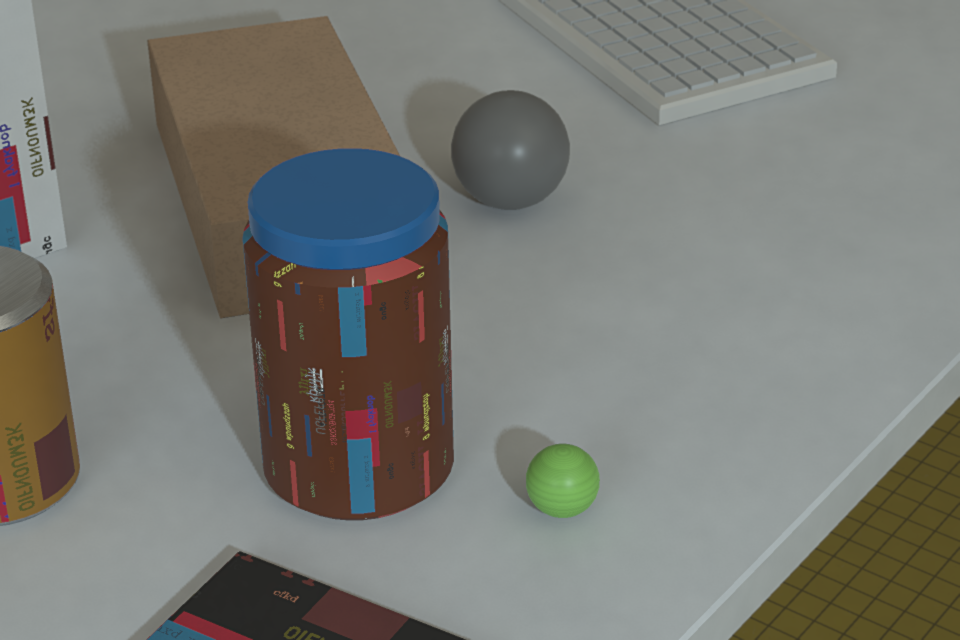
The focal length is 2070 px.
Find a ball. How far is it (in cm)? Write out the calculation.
Location: (510, 150)
Endpoints: (468, 192), (552, 108)
Span in the image = sqrt((552 - 468)**2 + (192 - 108)**2) = 119 px
Actual span ~ 6.6 cm
Distance from the camera = focal length * actual span / span in the image = 2070 * 6.6 / 119 = 114.8 cm
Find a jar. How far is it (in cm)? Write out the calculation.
Location: (350, 332)
Endpoints: (339, 149), (363, 519)
Span in the image = sqrt((363 - 339)**2 + (519 - 149)**2) = 371 px
Actual span ~ 16.6 cm
Distance from the camera = focal length * actual span / span in the image = 2070 * 16.6 / 371 = 92.6 cm
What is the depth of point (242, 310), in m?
1.083
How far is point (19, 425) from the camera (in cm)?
91.4
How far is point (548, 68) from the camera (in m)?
1.318
